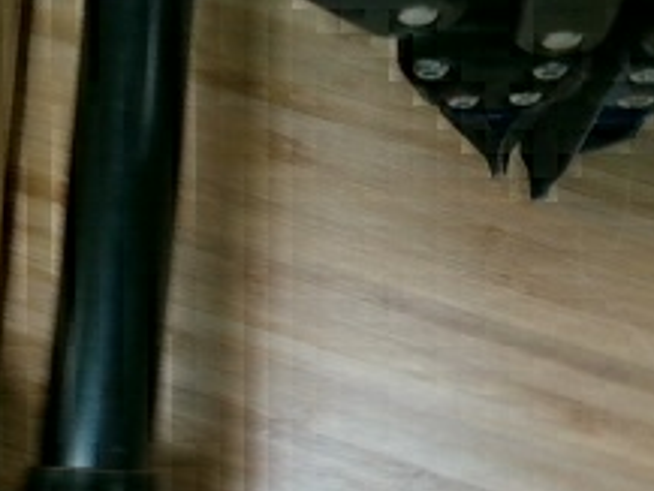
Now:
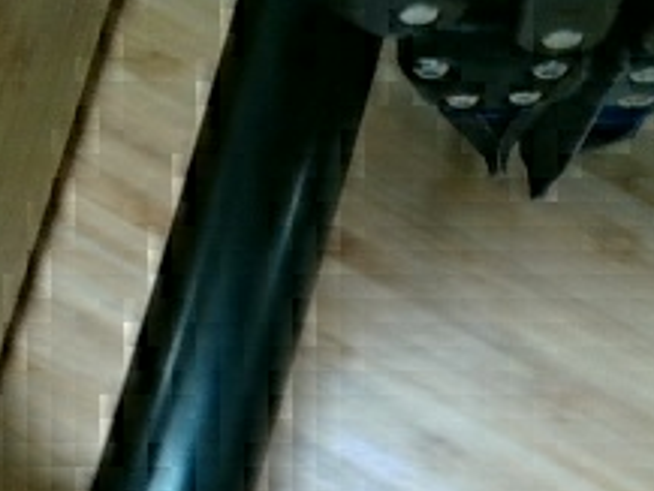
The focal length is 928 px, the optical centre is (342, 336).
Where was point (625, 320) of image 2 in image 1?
[300, 209]
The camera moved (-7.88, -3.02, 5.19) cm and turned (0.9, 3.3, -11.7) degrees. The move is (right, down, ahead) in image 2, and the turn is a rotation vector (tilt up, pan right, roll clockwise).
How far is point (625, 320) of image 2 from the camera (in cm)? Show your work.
Match in image 1: (300, 209)
Lens distortion: small
With the camera's turn undone = (300, 209) rotated by (-0.9, -3.3, 11.7) degrees = (272, 212)
Parallax in x = 272 - 625 = -353 px
Pixels from centre = 272 - 342 = -70 px
Depth = (focal length * move right - pixels from centre * move ahead) / parallax = (928 * (-7.88) - (-70) * 5.19) / (-353) = (-7312.64 - (-363.3)) / (-353) = -6949.34 / (-353) = 19.7 cm
